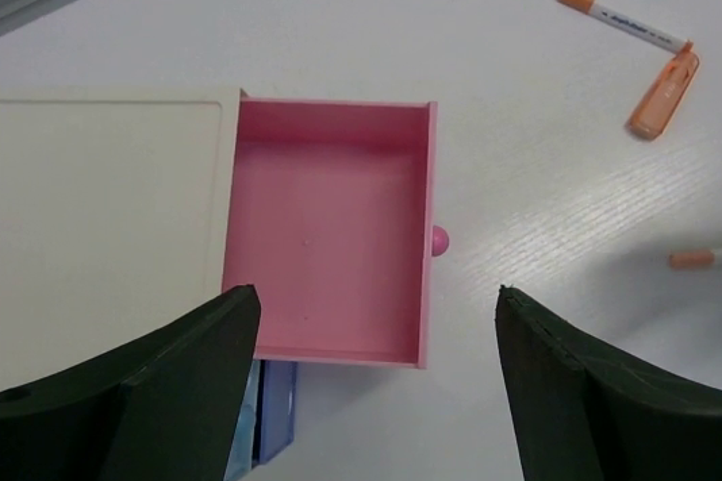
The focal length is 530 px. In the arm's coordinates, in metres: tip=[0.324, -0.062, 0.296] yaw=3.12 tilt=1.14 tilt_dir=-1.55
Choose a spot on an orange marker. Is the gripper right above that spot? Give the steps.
Orange marker: pixel (661, 96)
Going straight down, the gripper lands at: (414, 341)
Error right in the image ~ 0.208 m
Error up in the image ~ 0.203 m
Image right, in the arm's axes = (cos(yaw), sin(yaw)) = (cos(3.12), sin(3.12)) = (-1.000, 0.022)
Image up, in the arm's axes = (-sin(yaw), cos(yaw)) = (-0.022, -1.000)
Move = error right * image right + error up * image up = 0.208 * (-1.000, 0.022) + 0.203 * (-0.022, -1.000) = (-0.212, -0.198) m
Target = tip + move = (0.324, -0.062) + (-0.212, -0.198) = (0.112, -0.260) m
Length of the move = sqrt((-0.212)**2 + (-0.198)**2) = 0.290 m
Lined up (within 0.02 m)? 0.290 >= 0.02, so no
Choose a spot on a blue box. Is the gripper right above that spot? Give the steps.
Blue box: pixel (276, 408)
Going straight down, the gripper lands at: (414, 341)
Error right in the image ~ -0.101 m
Error up in the image ~ -0.044 m
Image right, in the arm's axes = (cos(yaw), sin(yaw)) = (cos(3.12), sin(3.12)) = (-1.000, 0.022)
Image up, in the arm's axes = (-sin(yaw), cos(yaw)) = (-0.022, -1.000)
Move = error right * image right + error up * image up = -0.101 * (-1.000, 0.022) + (-0.044) * (-0.022, -1.000) = (0.102, 0.042) m
Target = tip + move = (0.324, -0.062) + (0.102, 0.042) = (0.426, -0.020) m
Length of the move = sqrt(0.102**2 + 0.042**2) = 0.110 m
Lined up (within 0.02 m)? 0.110 >= 0.02, so no
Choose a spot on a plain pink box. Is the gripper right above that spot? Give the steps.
Plain pink box: pixel (330, 233)
Going straight down, the gripper lands at: (414, 341)
Error right in the image ~ -0.057 m
Error up in the image ~ 0.074 m
Image right, in the arm's axes = (cos(yaw), sin(yaw)) = (cos(3.12), sin(3.12)) = (-1.000, 0.022)
Image up, in the arm's axes = (-sin(yaw), cos(yaw)) = (-0.022, -1.000)
Move = error right * image right + error up * image up = -0.057 * (-1.000, 0.022) + 0.074 * (-0.022, -1.000) = (0.055, -0.075) m
Target = tip + move = (0.324, -0.062) + (0.055, -0.075) = (0.379, -0.137) m
Length of the move = sqrt(0.055**2 + (-0.075)**2) = 0.093 m
Lined up (within 0.02 m)? 0.093 >= 0.02, so no
